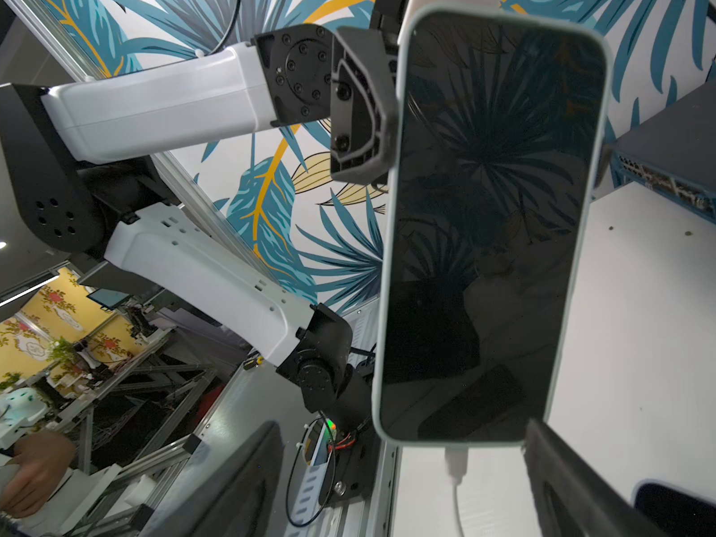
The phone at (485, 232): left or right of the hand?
Right

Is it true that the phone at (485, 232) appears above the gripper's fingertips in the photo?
Yes

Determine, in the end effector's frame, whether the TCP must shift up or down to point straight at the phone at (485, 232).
Up

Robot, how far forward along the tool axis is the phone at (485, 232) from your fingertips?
About 0.036 meters

